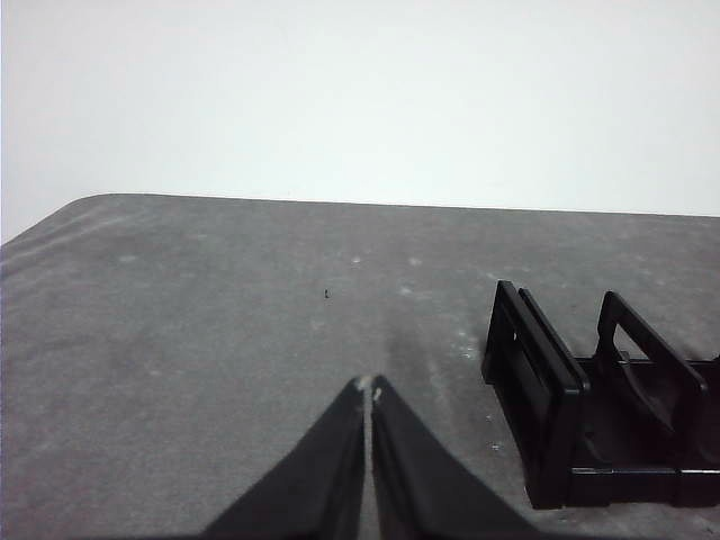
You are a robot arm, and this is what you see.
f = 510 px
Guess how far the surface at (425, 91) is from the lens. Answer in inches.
27.1 inches.
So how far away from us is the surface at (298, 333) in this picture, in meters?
0.421 meters.
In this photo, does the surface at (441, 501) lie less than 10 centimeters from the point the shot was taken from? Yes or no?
Yes.
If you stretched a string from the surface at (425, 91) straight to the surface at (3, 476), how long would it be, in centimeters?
60.8 centimeters.
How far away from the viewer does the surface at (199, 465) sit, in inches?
11.5 inches.
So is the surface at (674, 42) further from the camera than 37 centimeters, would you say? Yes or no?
Yes.
